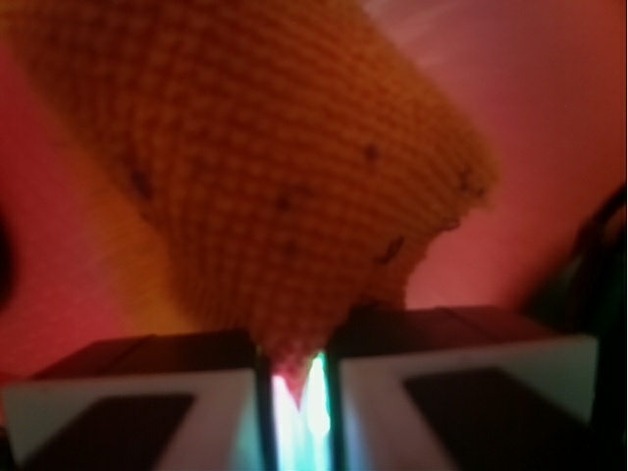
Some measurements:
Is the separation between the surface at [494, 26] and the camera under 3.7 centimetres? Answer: no
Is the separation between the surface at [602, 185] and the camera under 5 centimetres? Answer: no
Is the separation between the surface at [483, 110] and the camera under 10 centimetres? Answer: yes
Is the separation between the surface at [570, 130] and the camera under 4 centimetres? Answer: no
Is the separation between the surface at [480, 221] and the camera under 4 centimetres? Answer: no
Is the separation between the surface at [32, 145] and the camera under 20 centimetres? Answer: yes
